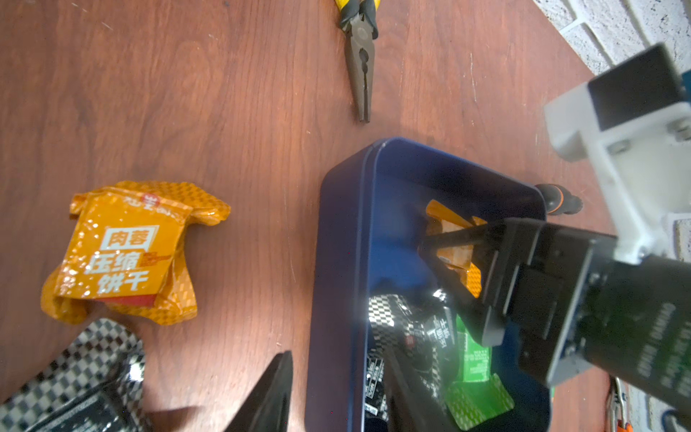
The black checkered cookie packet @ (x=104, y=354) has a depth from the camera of 10.3 cm.
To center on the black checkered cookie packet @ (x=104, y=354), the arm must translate left.
